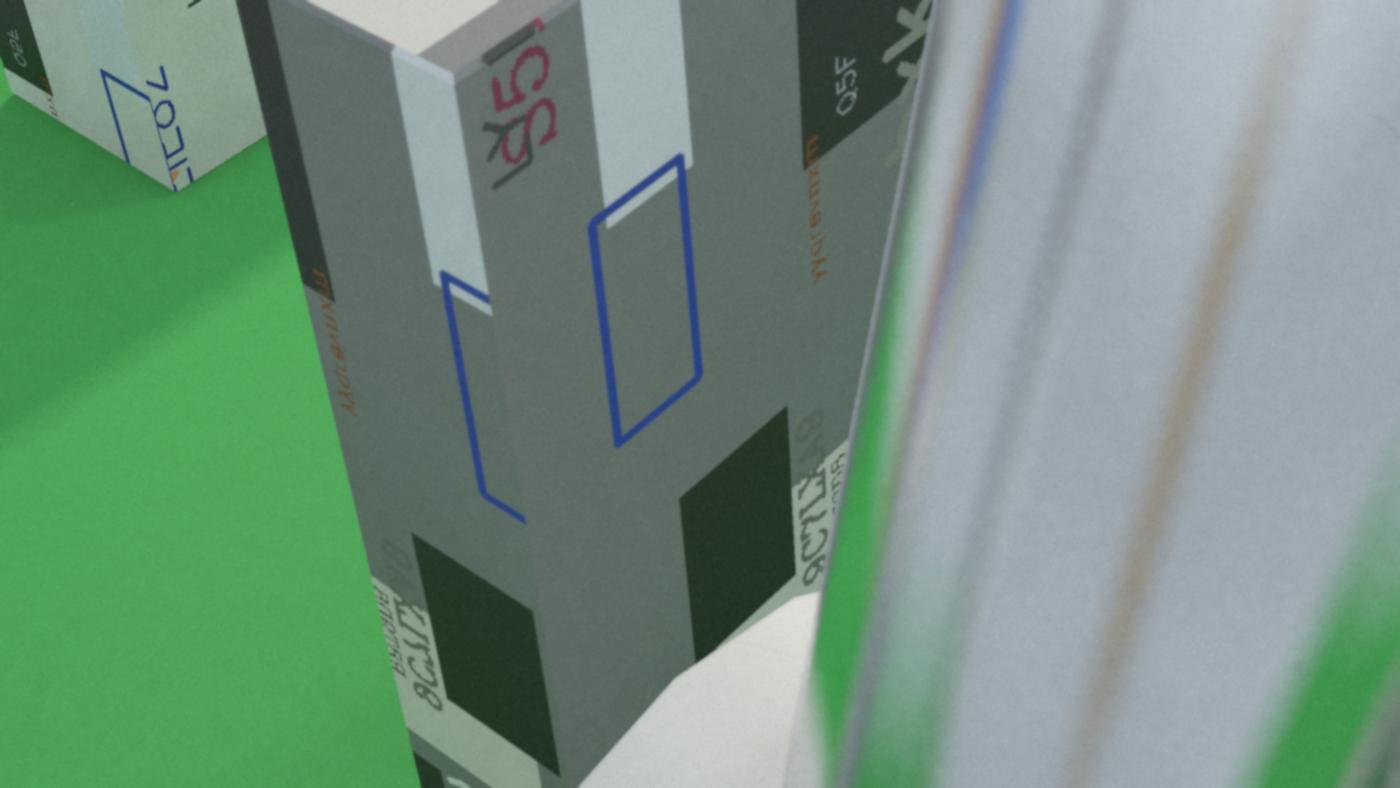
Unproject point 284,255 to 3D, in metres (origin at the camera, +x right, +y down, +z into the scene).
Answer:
(-0.091, -0.030, 0.521)

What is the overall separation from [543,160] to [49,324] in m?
0.26

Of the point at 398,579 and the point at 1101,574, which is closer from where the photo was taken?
the point at 1101,574

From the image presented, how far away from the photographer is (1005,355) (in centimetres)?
17.0

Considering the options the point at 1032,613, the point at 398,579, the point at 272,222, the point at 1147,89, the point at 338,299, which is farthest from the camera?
the point at 272,222

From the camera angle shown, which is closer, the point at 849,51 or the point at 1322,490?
the point at 1322,490

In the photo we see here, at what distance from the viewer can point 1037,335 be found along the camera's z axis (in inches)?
6.58

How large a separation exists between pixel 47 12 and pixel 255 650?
17.5 cm

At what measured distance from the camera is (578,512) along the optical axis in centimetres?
32.4

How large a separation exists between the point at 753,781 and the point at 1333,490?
80 mm

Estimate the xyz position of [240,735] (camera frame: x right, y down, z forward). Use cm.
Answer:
(-8.2, 6.1, 42.4)

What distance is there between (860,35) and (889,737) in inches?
6.09

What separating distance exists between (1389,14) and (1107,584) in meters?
0.05

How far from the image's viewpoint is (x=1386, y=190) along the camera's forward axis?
0.15 meters

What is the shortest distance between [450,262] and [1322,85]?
0.16 metres

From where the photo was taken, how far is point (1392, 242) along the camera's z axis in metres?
0.15

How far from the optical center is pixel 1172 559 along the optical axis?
0.558 ft

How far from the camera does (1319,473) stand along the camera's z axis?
0.540ft

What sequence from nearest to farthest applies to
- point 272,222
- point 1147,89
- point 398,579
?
point 1147,89 → point 398,579 → point 272,222

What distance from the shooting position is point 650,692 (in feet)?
1.19

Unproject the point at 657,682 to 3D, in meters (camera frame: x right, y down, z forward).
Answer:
(-0.006, 0.044, 0.362)

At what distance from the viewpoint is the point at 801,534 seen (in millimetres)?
377
